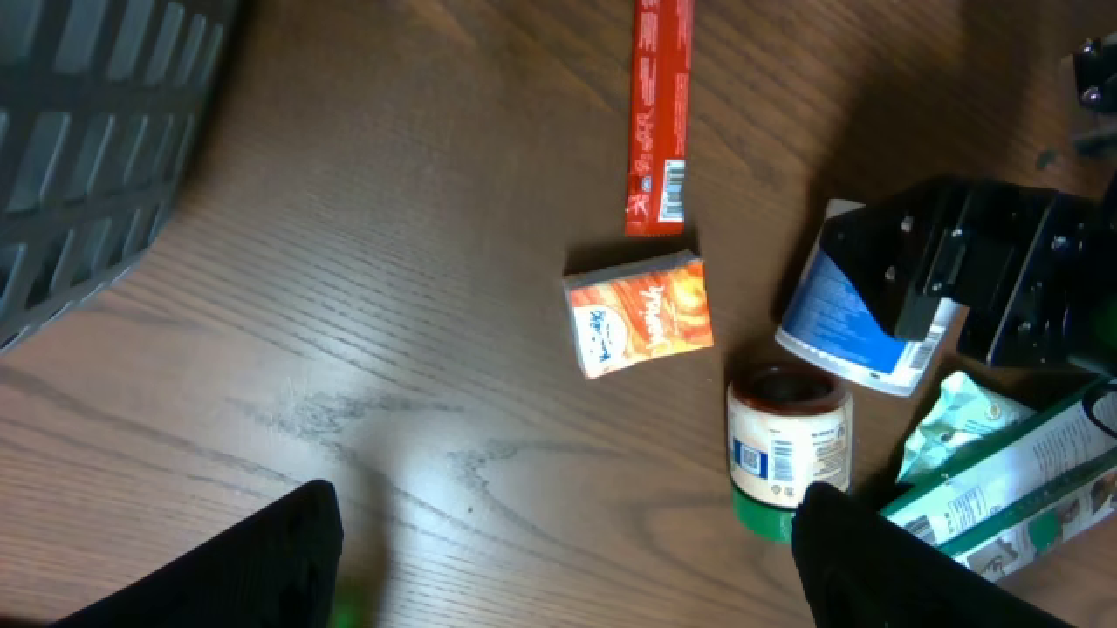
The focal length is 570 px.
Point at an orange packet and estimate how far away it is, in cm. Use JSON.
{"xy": [637, 302], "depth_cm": 29.3}
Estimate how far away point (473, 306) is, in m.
0.31
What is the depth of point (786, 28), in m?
0.30
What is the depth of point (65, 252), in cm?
17.6
